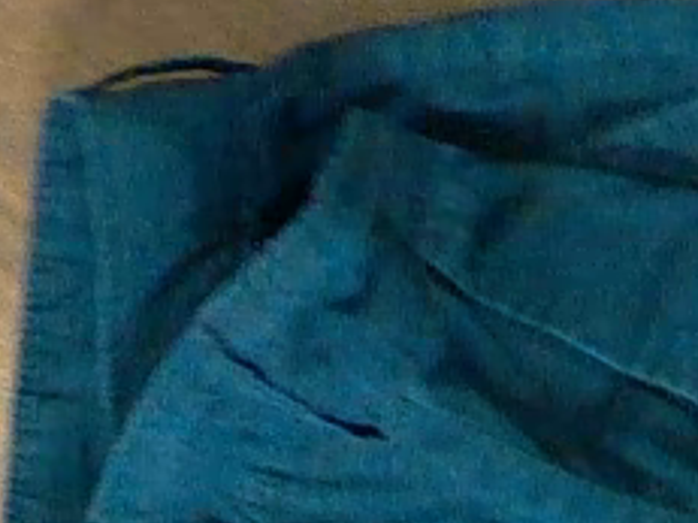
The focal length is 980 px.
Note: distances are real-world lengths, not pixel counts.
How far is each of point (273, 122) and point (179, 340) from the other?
67 mm

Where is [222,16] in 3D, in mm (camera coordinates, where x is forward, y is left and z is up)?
(288, 37, 71)

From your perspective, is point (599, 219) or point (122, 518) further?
point (599, 219)

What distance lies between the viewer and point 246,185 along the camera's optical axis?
0.278 metres

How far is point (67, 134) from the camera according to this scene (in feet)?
0.914

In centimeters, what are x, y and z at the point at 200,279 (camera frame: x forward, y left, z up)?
(27.2, 4.1, -0.5)

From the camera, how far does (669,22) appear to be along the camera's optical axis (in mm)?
291

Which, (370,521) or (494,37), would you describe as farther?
(494,37)

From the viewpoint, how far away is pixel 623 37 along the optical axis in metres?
0.290

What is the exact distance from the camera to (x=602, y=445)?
270 millimetres

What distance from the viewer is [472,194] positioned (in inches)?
11.01

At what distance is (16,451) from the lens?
265 millimetres

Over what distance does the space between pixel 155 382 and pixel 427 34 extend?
0.126 m

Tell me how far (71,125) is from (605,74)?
15.4 centimetres

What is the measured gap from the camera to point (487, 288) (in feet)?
0.899

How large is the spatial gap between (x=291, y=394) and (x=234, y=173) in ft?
0.211

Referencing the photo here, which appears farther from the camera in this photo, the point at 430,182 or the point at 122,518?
the point at 430,182

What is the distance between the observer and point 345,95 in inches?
11.15

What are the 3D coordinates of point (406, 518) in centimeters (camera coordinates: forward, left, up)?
(26.5, -1.5, -7.0)

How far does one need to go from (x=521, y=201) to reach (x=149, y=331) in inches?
4.34

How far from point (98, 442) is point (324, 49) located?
0.128 m
